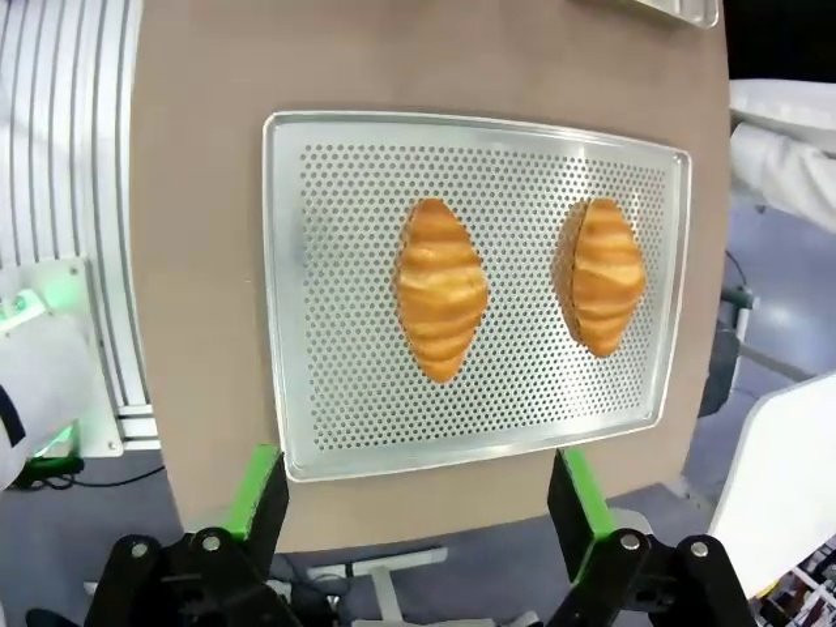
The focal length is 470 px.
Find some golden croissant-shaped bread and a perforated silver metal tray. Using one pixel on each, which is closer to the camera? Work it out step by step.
Golden croissant-shaped bread: pixel (439, 277), depth ≈ 34.4 cm
Perforated silver metal tray: pixel (361, 412), depth ≈ 40.4 cm
Depths: 34.4 < 40.4
Closer to the camera: golden croissant-shaped bread
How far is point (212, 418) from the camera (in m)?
0.375
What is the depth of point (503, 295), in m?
0.410
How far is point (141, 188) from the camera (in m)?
0.314
